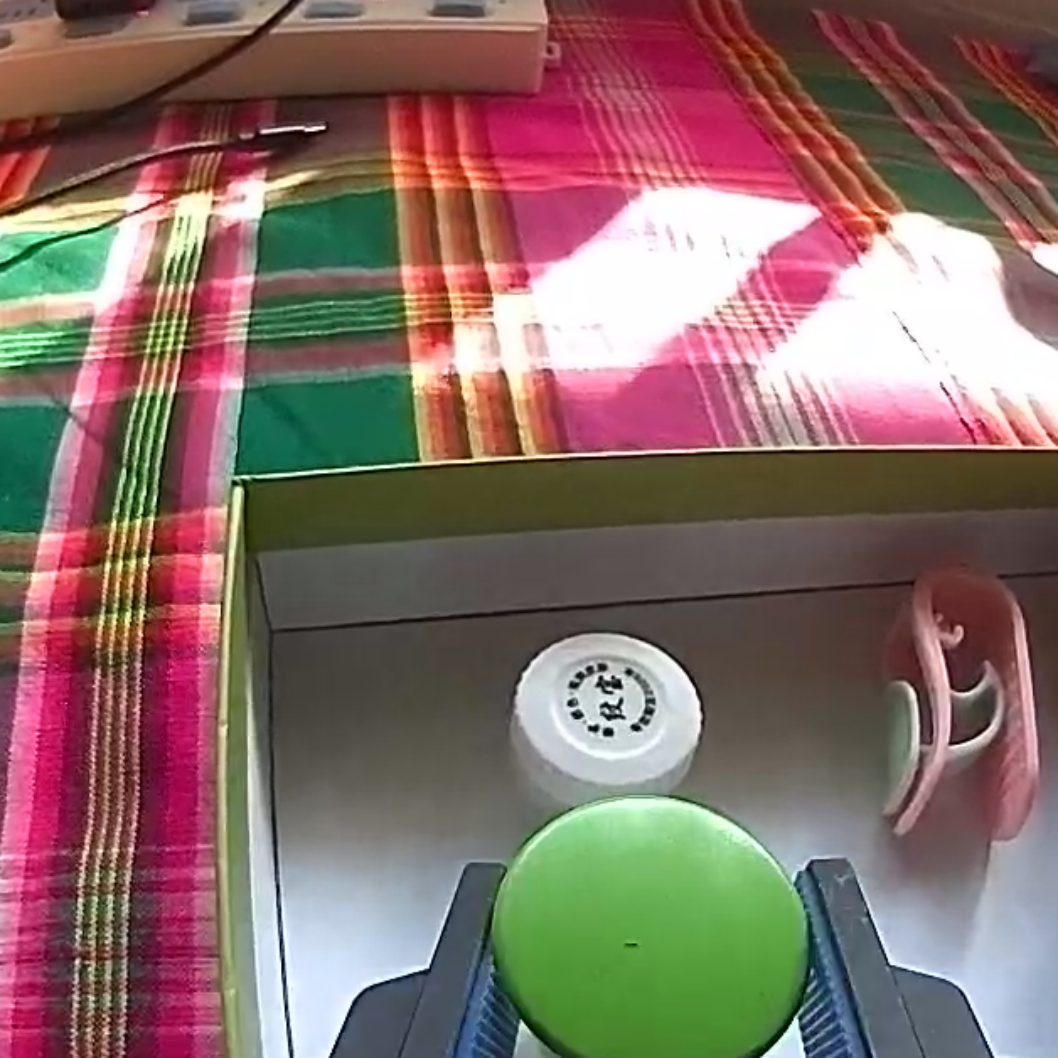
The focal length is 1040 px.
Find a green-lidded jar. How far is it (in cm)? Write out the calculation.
Position in the image: (651, 930)
Opposite edges: (504, 987), (805, 940)
Span in pixels = √((805 - 504)² + (987 - 940)²) = 305 px
Real span ≈ 3.1 cm
Distance from the camera = focal length × real span / span in pixels = 1040 × 3.1 / 305 = 10.6 cm
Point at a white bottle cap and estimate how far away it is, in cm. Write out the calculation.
Position in the image: (603, 703)
Opposite edges: (513, 732), (697, 700)
Span in pixels = √((697 - 513)² + (732 - 700)²) = 187 px
Real span ≈ 2.7 cm
Distance from the camera = focal length × real span / span in pixels = 1040 × 2.7 / 187 = 15.0 cm
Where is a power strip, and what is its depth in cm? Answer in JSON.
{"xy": [454, 26], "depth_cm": 28.8}
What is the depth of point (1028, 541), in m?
0.195
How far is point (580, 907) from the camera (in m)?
0.104
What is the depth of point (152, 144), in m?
0.265
